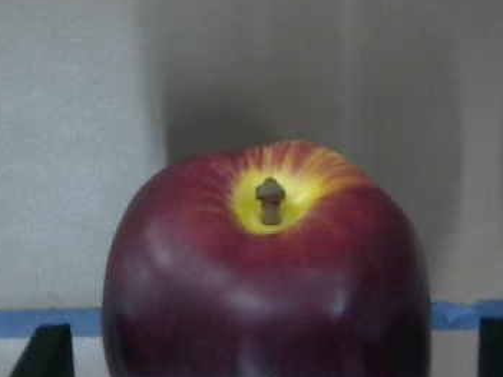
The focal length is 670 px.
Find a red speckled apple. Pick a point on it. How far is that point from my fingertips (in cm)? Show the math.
Where the fingertips would meet: at (271, 336), depth ≈ 16.0 cm
Red speckled apple: at (265, 310), depth ≈ 13.1 cm
Ahead = object depth - fingertip depth = 13.1 - 16.0 = -2.9 cm
Right of the fingertips ≈ -0.3 cm
Down from the fingertips ≈ -1.6 cm
Total distance = √(ahead² + right² + down²) = √((-2.9)² + (-0.3)² + (-1.6)²) = 3.3 cm
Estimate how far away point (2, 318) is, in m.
0.202
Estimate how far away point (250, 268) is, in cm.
13.5
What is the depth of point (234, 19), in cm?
17.6
